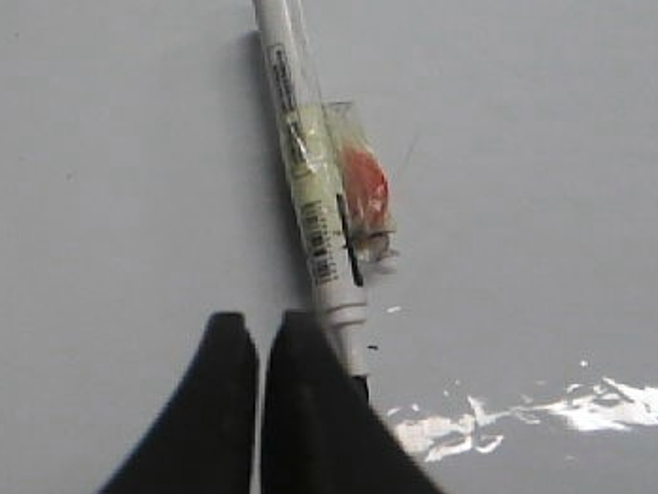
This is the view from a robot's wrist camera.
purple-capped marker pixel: Purple-capped marker not found.
